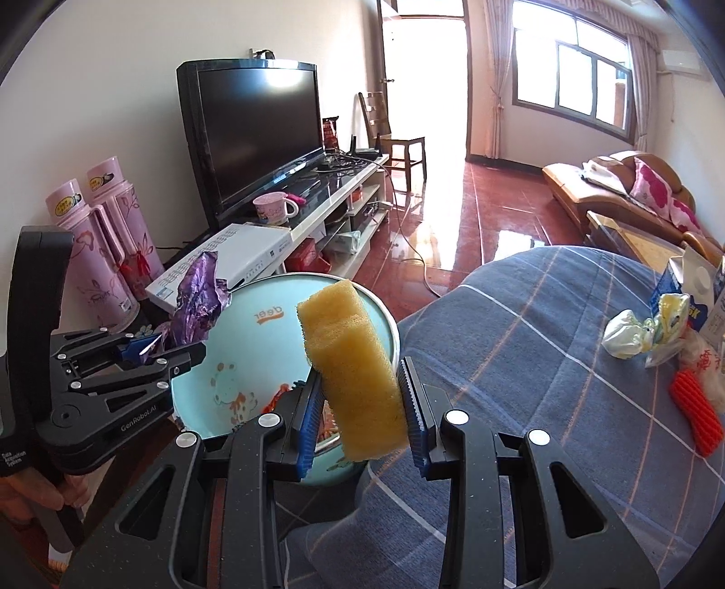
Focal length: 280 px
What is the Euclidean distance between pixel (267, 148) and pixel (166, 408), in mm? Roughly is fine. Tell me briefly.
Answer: Pixel (267, 148) and pixel (166, 408) are 947 millimeters apart.
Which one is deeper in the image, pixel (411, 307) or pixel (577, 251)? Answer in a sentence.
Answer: Of the two, pixel (577, 251) and pixel (411, 307), the farther is pixel (411, 307).
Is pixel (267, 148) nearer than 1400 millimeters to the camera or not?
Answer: yep
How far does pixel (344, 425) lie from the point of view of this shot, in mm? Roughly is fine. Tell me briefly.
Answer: From the lens, pixel (344, 425) is about 100 millimeters away.
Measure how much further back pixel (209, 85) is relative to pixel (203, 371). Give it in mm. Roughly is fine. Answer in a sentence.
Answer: Taking pixel (203, 371) as the reference, pixel (209, 85) is farther away by 225 millimeters.
